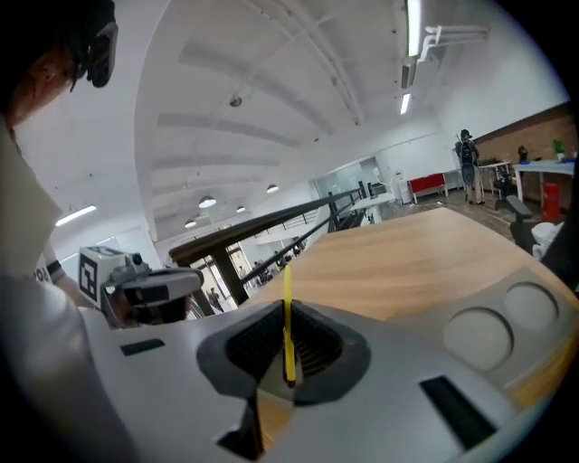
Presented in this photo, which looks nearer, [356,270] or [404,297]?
[404,297]

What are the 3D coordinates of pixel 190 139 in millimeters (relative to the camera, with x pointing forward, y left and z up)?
(2537, 2441, 2329)

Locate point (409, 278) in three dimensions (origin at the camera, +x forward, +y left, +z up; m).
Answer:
(0.249, -0.280, -0.103)

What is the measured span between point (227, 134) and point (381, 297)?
171.37 inches

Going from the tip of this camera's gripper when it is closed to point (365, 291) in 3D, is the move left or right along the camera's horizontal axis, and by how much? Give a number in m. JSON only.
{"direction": "right", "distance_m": 0.183}

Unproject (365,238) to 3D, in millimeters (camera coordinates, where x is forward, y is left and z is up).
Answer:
(607, -364, -22)

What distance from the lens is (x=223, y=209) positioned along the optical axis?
6.423 meters

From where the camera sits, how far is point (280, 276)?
0.539m

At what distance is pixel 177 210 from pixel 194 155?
11.005 feet

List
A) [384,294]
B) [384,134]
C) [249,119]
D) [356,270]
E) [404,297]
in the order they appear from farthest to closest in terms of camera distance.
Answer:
[384,134], [249,119], [356,270], [384,294], [404,297]

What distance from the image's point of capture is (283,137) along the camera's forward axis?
13.759 feet

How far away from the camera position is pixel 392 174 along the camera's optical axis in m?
4.090

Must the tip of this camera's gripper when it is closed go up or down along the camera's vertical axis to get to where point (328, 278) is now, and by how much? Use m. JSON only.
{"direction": "down", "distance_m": 0.086}

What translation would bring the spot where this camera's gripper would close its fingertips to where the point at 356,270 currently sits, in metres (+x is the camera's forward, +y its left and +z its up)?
(0.272, -0.210, -0.058)

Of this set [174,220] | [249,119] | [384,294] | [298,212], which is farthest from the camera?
[174,220]

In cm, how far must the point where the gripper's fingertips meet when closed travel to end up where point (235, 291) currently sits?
51.4

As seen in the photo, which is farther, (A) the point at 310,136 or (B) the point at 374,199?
(A) the point at 310,136

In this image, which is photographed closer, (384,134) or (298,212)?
(298,212)

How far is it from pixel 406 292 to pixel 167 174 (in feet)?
17.448

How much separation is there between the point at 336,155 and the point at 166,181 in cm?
632.3

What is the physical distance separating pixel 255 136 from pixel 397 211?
4822 millimetres

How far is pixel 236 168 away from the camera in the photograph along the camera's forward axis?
16.219 feet

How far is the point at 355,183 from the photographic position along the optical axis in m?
5.661

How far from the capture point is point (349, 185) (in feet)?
18.872

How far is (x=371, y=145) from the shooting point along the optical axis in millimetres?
4116

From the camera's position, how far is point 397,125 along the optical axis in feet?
10.590

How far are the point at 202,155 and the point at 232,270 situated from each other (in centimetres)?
447.2
